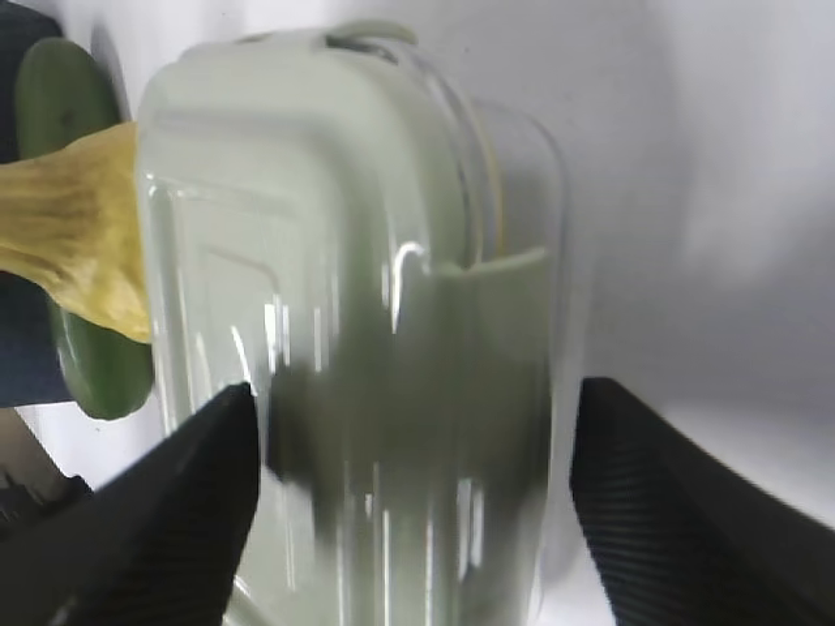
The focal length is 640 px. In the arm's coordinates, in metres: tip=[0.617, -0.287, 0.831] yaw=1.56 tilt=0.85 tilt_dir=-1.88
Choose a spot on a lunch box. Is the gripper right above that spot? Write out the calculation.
Lunch box: pixel (354, 338)
Going straight down, the gripper lands at: (414, 423)
Error right in the picture ≈ 0.007 m (measured parallel to the ground, though from here the point appears left of the landing spot)
Error up in the picture ≈ 0.022 m
Picture right, in the arm's axes = (cos(yaw), sin(yaw)) = (cos(1.56), sin(1.56)) = (0.011, 1.000)
Picture up, in the arm's axes = (-sin(yaw), cos(yaw)) = (-1.000, 0.011)
Move = error right · picture right + error up · picture up = 0.007 · (0.011, 1.000) + 0.022 · (-1.000, 0.011) = (-0.022, 0.007) m
Target = tip + move = (0.617, -0.287) + (-0.022, 0.007) = (0.595, -0.280) m
Distance to move = √((-0.022)² + 0.007²) = 0.023 m
Lined up (within 0.02 m)? 0.023 ≥ 0.02, so no
